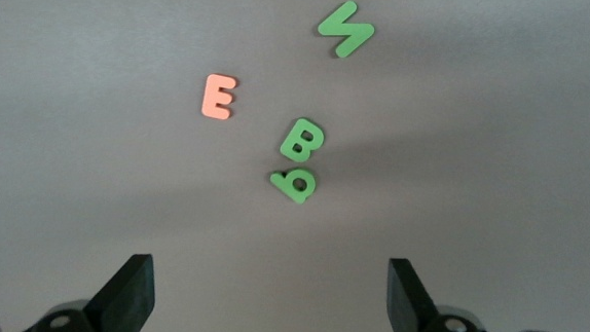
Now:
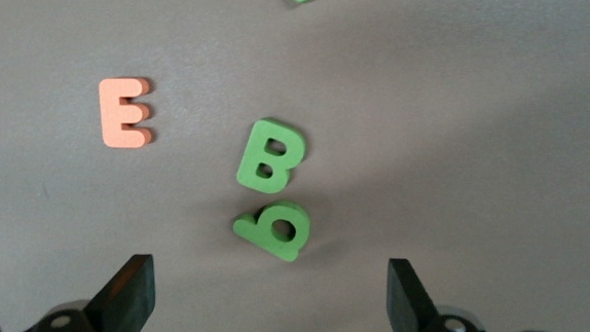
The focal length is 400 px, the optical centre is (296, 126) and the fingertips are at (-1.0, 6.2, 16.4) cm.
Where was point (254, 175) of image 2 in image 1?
[291, 149]
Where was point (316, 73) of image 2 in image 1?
[339, 97]
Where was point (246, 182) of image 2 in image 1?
[285, 152]
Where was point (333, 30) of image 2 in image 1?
[355, 75]
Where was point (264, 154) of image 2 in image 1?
[299, 138]
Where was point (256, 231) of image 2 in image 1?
[283, 182]
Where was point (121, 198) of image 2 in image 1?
[203, 148]
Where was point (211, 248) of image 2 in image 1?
[252, 188]
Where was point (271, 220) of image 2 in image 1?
[293, 177]
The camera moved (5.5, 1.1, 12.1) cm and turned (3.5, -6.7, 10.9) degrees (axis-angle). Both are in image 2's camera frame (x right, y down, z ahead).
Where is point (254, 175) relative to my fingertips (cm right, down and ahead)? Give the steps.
Same point in image 1: (291, 149)
Lens distortion: small
With the camera's turn undone = (291, 149) rotated by (-3.5, 6.7, -10.9) degrees = (345, 170)
Shift in x = 345 - 254 = 91 px
Pixels from centre = 345 - 296 = 49 px
Depth = (focal length * move right - pixels from centre * move ahead) / shift = (400 * 5.5 - 49 * 12.1) / 91 = (2200 - 592.9) / 91 = 1607.1 / 91 = 17.7 cm
Right of the camera = (x - centre x) * depth / focal length = (254 - 296) * 17.7 / 400 = -1.9 cm
Down from the camera = (y - centre y) * depth / focal length = (175 - 126) * 17.7 / 400 = 2.2 cm
From the fingertips = (right, down, depth) - fingertips = (-1.9, 2.2, 17.7) - (-1.0, 6.2, 16.4) = (-0.9, -4.0, 1.3) cm
Between the fingers? no
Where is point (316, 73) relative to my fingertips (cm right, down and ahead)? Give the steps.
Same point in image 1: (339, 97)
Lens distortion: small
With the camera's turn undone = (339, 97) rotated by (-3.5, 6.7, -10.9) degrees = (383, 109)
Shift in x = 383 - 316 = 67 px
Pixels from centre = 383 - 296 = 87 px
Depth = (focal length * move right - pixels from centre * move ahead) / shift = (400 * 5.5 - 87 * 12.1) / 67 = (2200 - 1052.7) / 67 = 1147.3 / 67 = 17.1 cm
Right of the camera = (x - centre x) * depth / focal length = (316 - 296) * 17.1 / 400 = 0.9 cm
Down from the camera = (y - centre y) * depth / focal length = (73 - 126) * 17.1 / 400 = -2.3 cm
From the fingertips = (right, down, depth) - fingertips = (0.9, -2.3, 17.1) - (-1.0, 6.2, 16.4) = (1.9, -8.5, 0.7) cm
Between the fingers? no
